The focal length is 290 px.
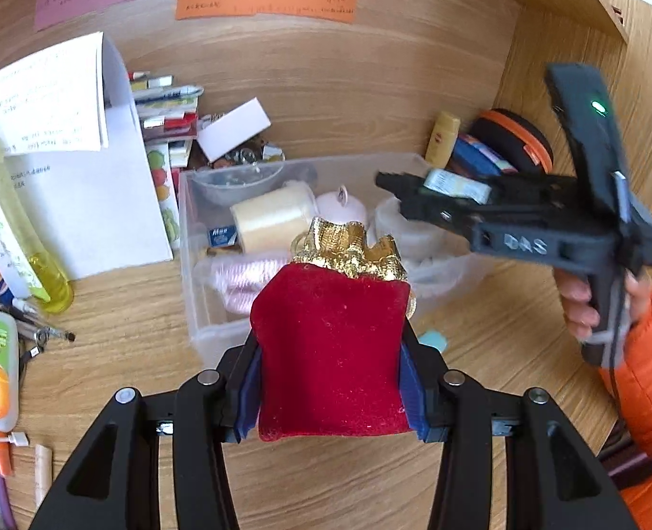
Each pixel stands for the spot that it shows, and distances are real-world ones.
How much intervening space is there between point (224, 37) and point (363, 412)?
1.142 ft

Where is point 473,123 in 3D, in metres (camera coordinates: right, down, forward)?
(0.273, -0.259, 0.447)

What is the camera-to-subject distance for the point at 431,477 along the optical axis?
0.503ft

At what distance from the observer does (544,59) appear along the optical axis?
0.288 meters

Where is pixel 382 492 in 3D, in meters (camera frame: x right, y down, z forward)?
(0.035, 0.149, 0.147)

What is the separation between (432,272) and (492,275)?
163mm

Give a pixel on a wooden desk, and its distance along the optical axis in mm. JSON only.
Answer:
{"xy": [109, 331], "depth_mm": 196}

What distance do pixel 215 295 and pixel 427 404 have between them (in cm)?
11.4

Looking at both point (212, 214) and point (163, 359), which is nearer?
point (163, 359)

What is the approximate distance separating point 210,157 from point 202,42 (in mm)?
135

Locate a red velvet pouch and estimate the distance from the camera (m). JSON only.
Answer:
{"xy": [330, 358], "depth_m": 0.097}

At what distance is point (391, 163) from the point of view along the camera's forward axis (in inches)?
12.06

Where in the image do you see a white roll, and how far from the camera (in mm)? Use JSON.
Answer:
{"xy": [402, 231], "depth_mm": 233}

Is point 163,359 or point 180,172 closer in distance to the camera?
point 163,359

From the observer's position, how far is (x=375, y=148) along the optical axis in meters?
0.420

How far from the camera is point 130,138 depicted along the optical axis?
0.163m

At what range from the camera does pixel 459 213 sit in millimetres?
158

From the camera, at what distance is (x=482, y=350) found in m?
0.229

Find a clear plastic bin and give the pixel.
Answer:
(197, 301)

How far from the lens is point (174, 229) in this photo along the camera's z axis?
0.255 meters

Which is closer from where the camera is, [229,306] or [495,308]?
[229,306]
